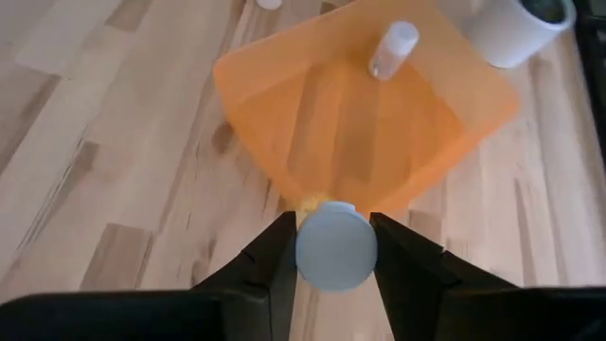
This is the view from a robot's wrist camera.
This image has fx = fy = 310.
From where the camera stands, is the surface at (257, 222) or the surface at (519, 217) closer?
surface at (257, 222)

Looking at this photo, what's the depth of the surface at (225, 206) in cm? Digits only.
25.5

Estimate depth: the surface at (389, 117). Give it in cm. Digits only.
33.8

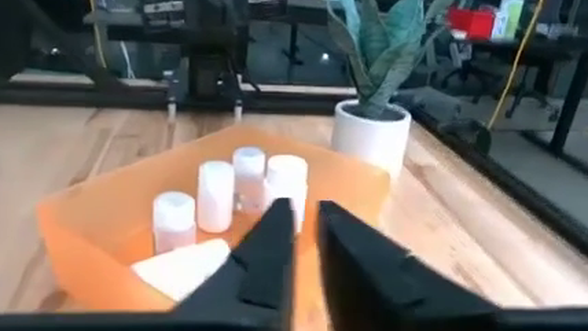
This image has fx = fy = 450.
From where the camera stands, is the surface at (74, 89) or the surface at (561, 111) closer?
surface at (74, 89)

Looking at this photo, what's the depth of the surface at (367, 188) in cm? Digits only.
43.6

Estimate depth: the surface at (493, 81). Give it in cm. Digits only.
337.3

